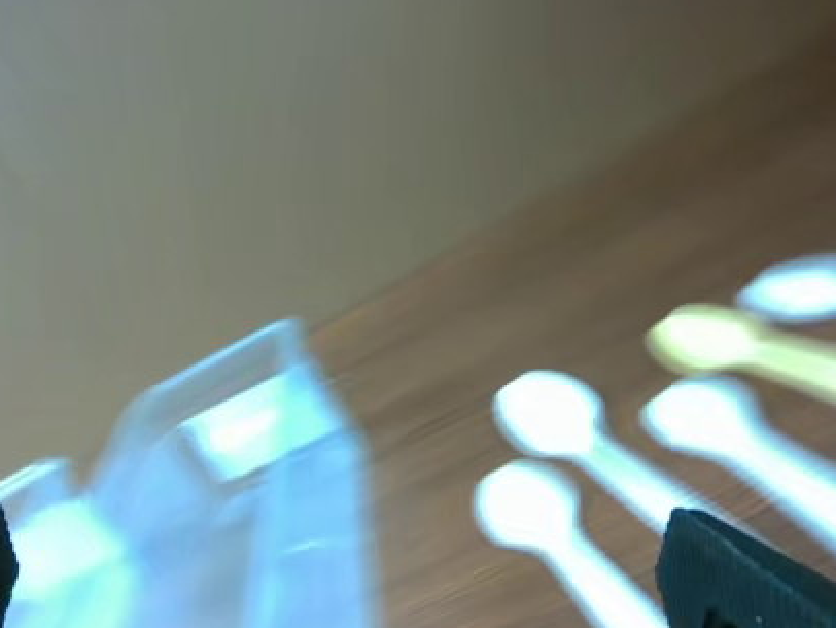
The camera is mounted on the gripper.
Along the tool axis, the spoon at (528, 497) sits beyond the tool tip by 18.8 cm.
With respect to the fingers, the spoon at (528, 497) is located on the right.
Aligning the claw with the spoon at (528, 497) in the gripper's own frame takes 9.5 cm to the right and 15.9 cm down.
